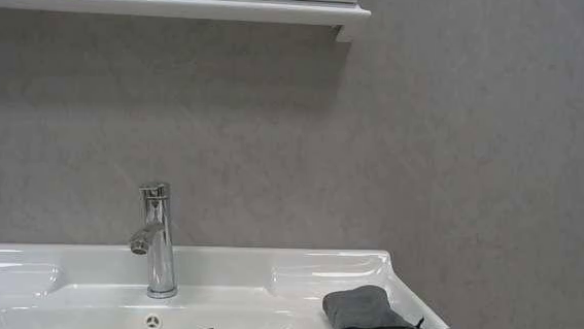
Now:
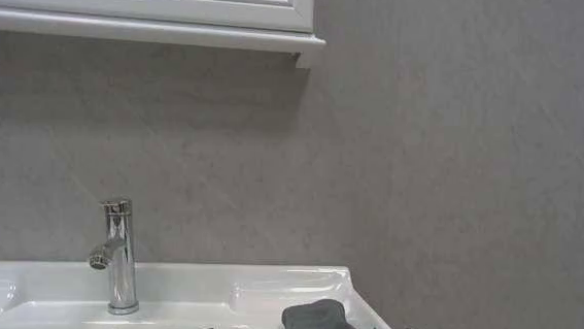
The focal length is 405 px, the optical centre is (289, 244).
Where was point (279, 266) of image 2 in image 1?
[317, 250]
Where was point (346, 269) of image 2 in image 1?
[387, 253]
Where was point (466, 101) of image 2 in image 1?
[518, 74]
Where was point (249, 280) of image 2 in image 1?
[287, 264]
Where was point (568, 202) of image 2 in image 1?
out of view
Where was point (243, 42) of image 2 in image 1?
[283, 16]
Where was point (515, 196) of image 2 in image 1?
[568, 176]
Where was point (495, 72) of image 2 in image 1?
[553, 41]
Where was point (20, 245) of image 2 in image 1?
[60, 229]
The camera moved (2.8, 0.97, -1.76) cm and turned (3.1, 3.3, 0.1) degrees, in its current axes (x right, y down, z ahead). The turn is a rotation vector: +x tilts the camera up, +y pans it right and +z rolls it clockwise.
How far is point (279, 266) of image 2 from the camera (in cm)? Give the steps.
Match in image 1: (317, 250)
Lens distortion: small
Corrected for the turn = (317, 250) rotated by (-3.1, -3.3, -0.1) degrees = (294, 272)
Disparity in x = 294 - 279 = 15 px
Pixels from centre = 294 - 289 = 5 px
Depth = (focal length · move right - pixels from centre · move ahead) / disparity = (405 · 2.8 - 5 · (-1.76)) / 15 = (1134 - (-8.8)) / 15 = 1142.8 / 15 = 76.2 cm
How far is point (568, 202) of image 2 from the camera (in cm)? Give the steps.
Match in image 1: out of view, so can't triangulate
Depth by eye ≈ 82.8 cm
